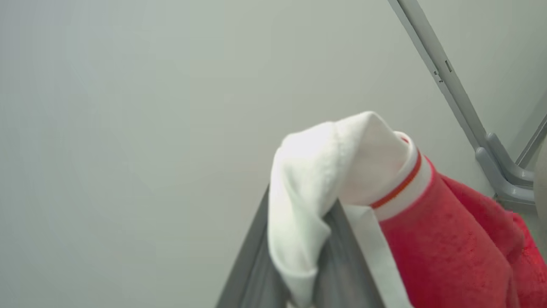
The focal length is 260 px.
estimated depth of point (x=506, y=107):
0.72 meters
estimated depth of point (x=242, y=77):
0.47 meters
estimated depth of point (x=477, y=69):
0.68 meters
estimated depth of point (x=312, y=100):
0.52 meters
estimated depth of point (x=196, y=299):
0.47 meters
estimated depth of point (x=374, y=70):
0.57 meters
